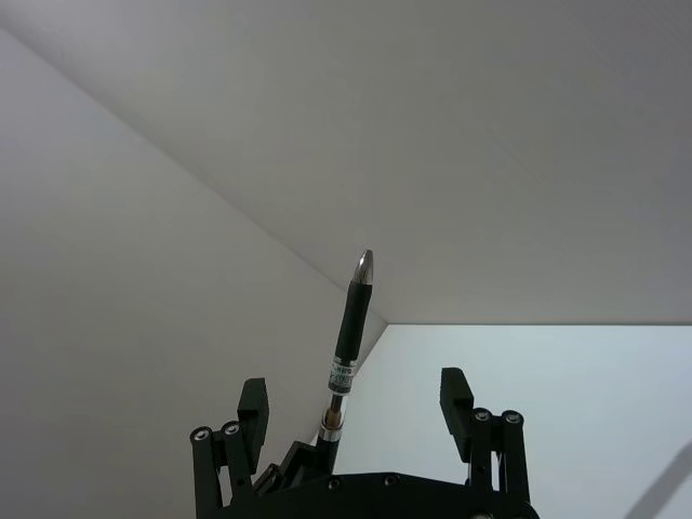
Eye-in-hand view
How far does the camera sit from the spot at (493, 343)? approximately 506 millimeters
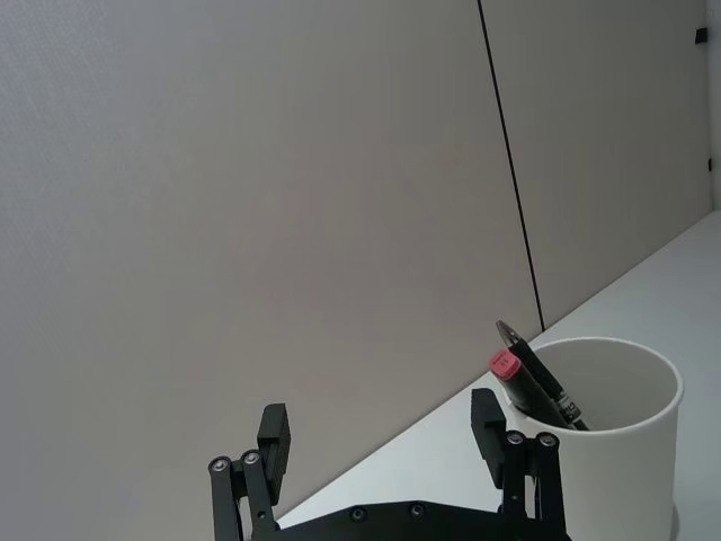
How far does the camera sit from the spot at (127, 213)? approximately 272 millimeters
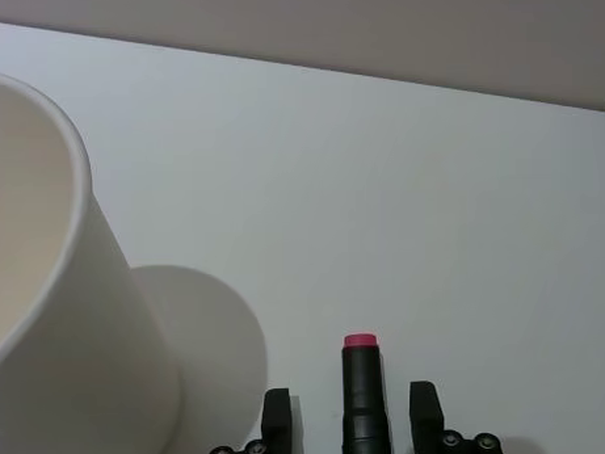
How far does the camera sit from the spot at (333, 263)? approximately 212 millimeters
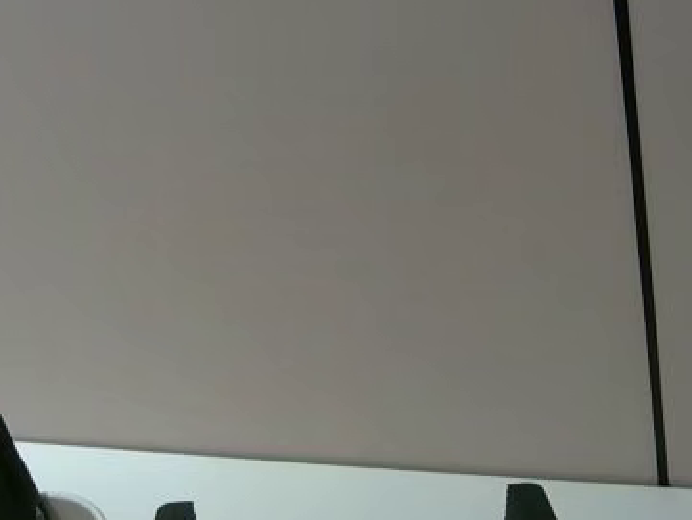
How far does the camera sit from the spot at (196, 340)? approximately 409 millimeters
